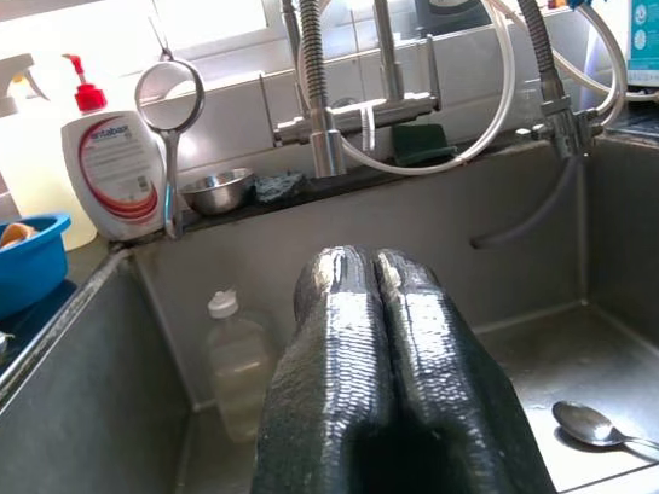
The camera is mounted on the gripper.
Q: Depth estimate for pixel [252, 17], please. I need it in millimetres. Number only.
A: 610
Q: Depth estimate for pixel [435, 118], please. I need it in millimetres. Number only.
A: 577
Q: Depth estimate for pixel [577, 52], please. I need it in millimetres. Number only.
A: 549
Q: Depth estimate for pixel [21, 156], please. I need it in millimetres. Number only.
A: 503
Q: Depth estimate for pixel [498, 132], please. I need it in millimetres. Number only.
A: 582
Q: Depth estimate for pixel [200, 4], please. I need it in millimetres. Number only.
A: 594
